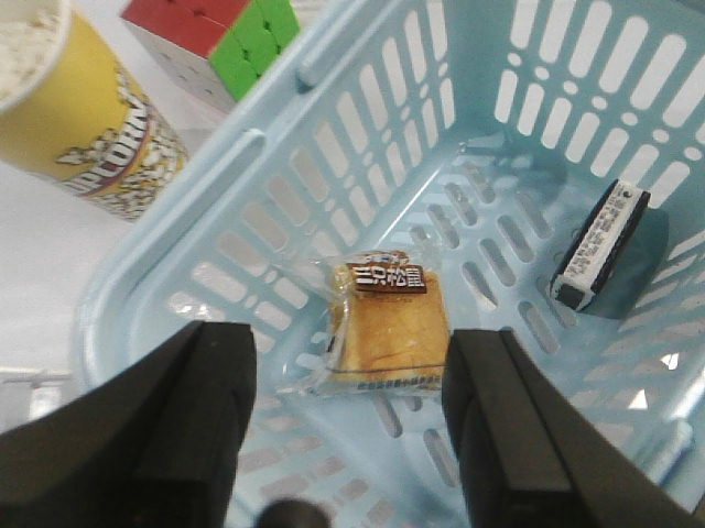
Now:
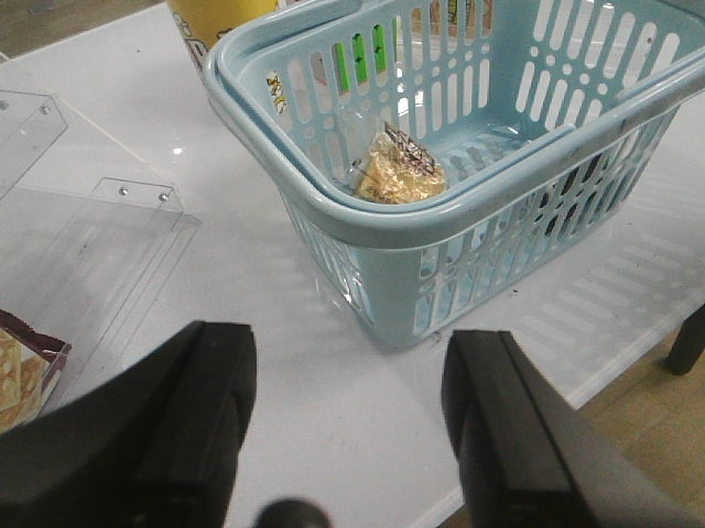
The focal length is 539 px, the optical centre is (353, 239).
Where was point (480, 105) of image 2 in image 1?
[447, 125]
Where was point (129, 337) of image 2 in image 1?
out of view
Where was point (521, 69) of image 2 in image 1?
[497, 77]
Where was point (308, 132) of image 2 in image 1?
[248, 301]
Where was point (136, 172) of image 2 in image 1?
[32, 333]
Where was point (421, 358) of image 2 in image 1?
out of view
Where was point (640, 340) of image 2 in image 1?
out of view
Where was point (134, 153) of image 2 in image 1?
[19, 301]
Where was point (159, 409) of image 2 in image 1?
on the gripper
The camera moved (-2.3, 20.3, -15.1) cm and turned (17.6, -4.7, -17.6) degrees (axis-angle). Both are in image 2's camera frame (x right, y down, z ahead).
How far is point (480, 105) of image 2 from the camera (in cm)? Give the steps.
In image 1: (447, 125)
Lens distortion: small
Corrected for the turn = (447, 125) rotated by (-17.6, 4.7, 17.6) degrees = (497, 330)
Parallax in y = 330 - 105 = 225 px
Pixels from centre = 330 - 239 = 91 px
Depth = (focal length * move down - pixels from centre * move ahead) / parallax = (539 * 20.3 - 91 * (-15.1)) / 225 = (10941.7 - (-1374.1)) / 225 = 12315.8 / 225 = 54.7 cm
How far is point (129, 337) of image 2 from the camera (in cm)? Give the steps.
In image 1: out of view, so can't triangulate
Estimated depth ≈ 44.7 cm
